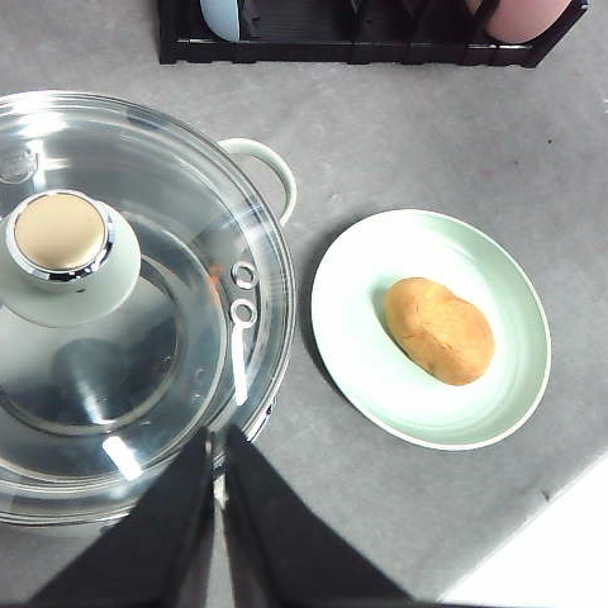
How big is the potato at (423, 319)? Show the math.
Real size ≈ 9.4 cm
Edge pixels: (386, 293), (487, 364)
Size in the image = sqrt((487 - 386)^2 + (364 - 293)^2) = 123 px
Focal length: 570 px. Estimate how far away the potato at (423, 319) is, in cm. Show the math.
Distance from the camera = focal length * real size / size in the image = 570 * 9.4 / 123 = 43.6 cm
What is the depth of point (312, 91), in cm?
56.5
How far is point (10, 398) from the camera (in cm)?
37.4
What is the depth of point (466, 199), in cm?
54.8
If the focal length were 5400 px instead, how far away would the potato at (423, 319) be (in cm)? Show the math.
Distance from the camera = focal length * real size / size in the image = 5400 * 9.4 / 123 = 412.7 cm
